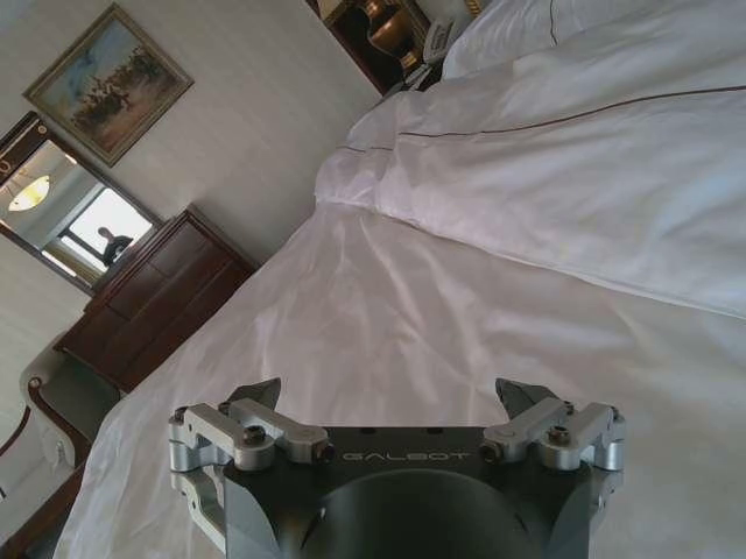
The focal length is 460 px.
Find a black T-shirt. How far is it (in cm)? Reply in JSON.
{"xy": [114, 247], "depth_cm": 303.6}
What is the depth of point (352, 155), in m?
1.364
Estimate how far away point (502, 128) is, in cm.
64.2
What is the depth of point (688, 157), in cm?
35.5
